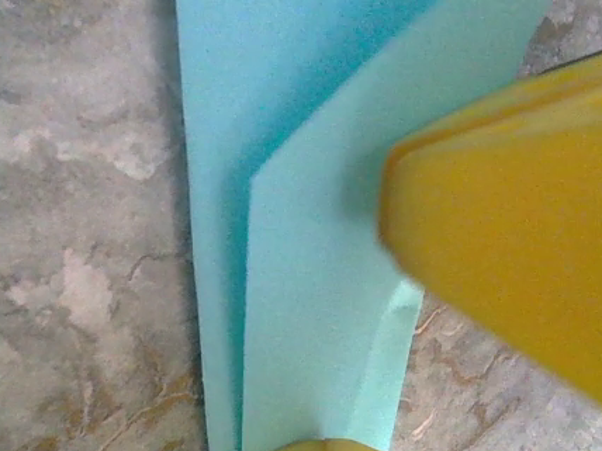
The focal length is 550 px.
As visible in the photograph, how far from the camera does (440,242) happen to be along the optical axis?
6.5cm

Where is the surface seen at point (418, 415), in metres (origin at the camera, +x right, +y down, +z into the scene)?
(0.024, 0.039, 0.110)

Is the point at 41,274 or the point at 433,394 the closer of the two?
the point at 41,274

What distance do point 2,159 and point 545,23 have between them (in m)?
0.114

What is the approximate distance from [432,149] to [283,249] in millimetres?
26

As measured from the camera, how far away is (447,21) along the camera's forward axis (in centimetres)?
9.8

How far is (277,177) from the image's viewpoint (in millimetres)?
77

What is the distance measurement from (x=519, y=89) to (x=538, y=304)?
39 mm

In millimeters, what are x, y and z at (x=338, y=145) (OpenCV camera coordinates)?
(6, -12, 83)

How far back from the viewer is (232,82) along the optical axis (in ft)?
0.240

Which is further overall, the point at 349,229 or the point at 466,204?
the point at 349,229

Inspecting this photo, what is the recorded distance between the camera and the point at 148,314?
7.1 cm

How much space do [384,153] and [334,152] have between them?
11 mm

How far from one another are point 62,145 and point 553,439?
5.95 inches

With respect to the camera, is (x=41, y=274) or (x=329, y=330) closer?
(x=41, y=274)

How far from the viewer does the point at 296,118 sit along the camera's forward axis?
0.079 m

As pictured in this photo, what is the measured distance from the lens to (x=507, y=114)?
0.069 meters

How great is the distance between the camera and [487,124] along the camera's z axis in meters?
0.068

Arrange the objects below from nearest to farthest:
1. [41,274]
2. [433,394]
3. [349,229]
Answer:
[41,274] < [349,229] < [433,394]

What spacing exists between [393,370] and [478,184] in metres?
0.051

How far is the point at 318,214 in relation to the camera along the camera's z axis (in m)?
0.083

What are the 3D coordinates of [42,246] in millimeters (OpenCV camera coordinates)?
(-29, 2, 62)

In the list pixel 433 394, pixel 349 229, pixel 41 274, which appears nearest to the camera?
pixel 41 274
